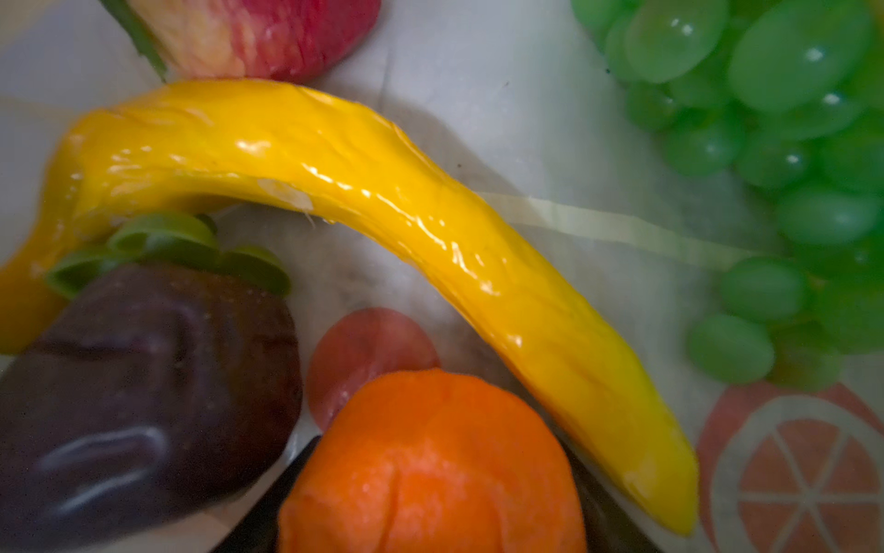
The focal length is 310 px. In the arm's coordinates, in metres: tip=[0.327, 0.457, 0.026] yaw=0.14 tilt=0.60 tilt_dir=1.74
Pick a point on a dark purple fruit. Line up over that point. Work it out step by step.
Dark purple fruit: at (143, 373)
Spot straight below the gripper: (437, 451)
Error right in the picture: about -0.048 m
Error up in the picture: about 0.029 m
Picture right, in the arm's axes = (cos(yaw), sin(yaw)) = (cos(0.14), sin(0.14)) = (0.990, 0.140)
Picture up, in the arm's axes = (-sin(yaw), cos(yaw)) = (-0.140, 0.990)
Move = error right * picture right + error up * picture up = -0.048 * (0.990, 0.140) + 0.029 * (-0.140, 0.990) = (-0.052, 0.022) m
Target = tip + move = (0.327, 0.457) + (-0.052, 0.022) = (0.275, 0.479) m
Length of the move = sqrt((-0.052)^2 + 0.022^2) = 0.056 m
Lined up before the move (within 0.02 m)? 0.056 >= 0.02, so no
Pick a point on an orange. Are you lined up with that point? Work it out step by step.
Orange: at (431, 460)
Spot straight below the gripper: (437, 451)
Error right in the picture: about 0.000 m
Error up in the picture: about 0.013 m (as if seen from straight overhead; perspective puts the point's pixel below the landing spot)
Picture right, in the arm's axes = (cos(yaw), sin(yaw)) = (cos(0.14), sin(0.14)) = (0.990, 0.140)
Picture up, in the arm's axes = (-sin(yaw), cos(yaw)) = (-0.140, 0.990)
Move = error right * picture right + error up * picture up = 0.000 * (0.990, 0.140) + 0.013 * (-0.140, 0.990) = (-0.002, 0.013) m
Target = tip + move = (0.327, 0.457) + (-0.002, 0.013) = (0.325, 0.470) m
Length of the move = sqrt((-0.002)^2 + 0.013^2) = 0.013 m
Lined up (within 0.02 m)? 0.013 < 0.02, so yes
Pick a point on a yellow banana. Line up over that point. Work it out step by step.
Yellow banana: at (382, 205)
Spot straight below the gripper: (437, 451)
Error right in the picture: about -0.012 m
Error up in the picture: about 0.062 m
Picture right, in the arm's axes = (cos(yaw), sin(yaw)) = (cos(0.14), sin(0.14)) = (0.990, 0.140)
Picture up, in the arm's axes = (-sin(yaw), cos(yaw)) = (-0.140, 0.990)
Move = error right * picture right + error up * picture up = -0.012 * (0.990, 0.140) + 0.062 * (-0.140, 0.990) = (-0.021, 0.060) m
Target = tip + move = (0.327, 0.457) + (-0.021, 0.060) = (0.306, 0.517) m
Length of the move = sqrt((-0.021)^2 + 0.060^2) = 0.064 m
Lined up before the move (within 0.02 m)? 0.064 >= 0.02, so no
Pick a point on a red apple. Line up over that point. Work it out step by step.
Red apple: at (258, 33)
Spot straight below the gripper: (437, 451)
Error right in the picture: about -0.045 m
Error up in the picture: about 0.103 m
Picture right, in the arm's axes = (cos(yaw), sin(yaw)) = (cos(0.14), sin(0.14)) = (0.990, 0.140)
Picture up, in the arm's axes = (-sin(yaw), cos(yaw)) = (-0.140, 0.990)
Move = error right * picture right + error up * picture up = -0.045 * (0.990, 0.140) + 0.103 * (-0.140, 0.990) = (-0.059, 0.096) m
Target = tip + move = (0.327, 0.457) + (-0.059, 0.096) = (0.268, 0.553) m
Length of the move = sqrt((-0.059)^2 + 0.096^2) = 0.113 m
Lined up before the move (within 0.02 m)? 0.113 >= 0.02, so no
